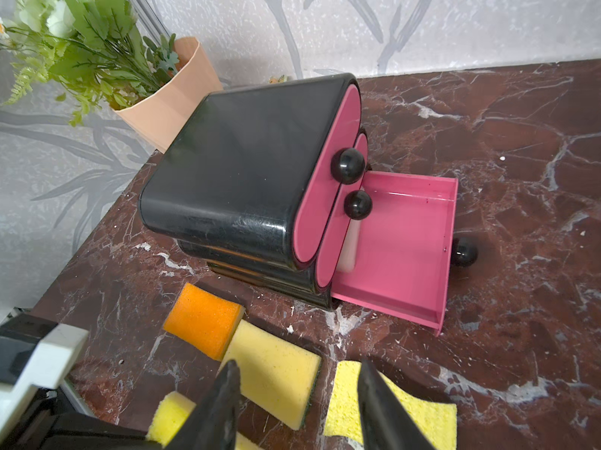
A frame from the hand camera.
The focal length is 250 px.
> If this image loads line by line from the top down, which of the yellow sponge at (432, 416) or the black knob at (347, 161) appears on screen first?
the black knob
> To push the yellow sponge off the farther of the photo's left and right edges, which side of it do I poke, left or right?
right
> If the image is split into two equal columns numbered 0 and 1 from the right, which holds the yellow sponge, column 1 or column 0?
column 0
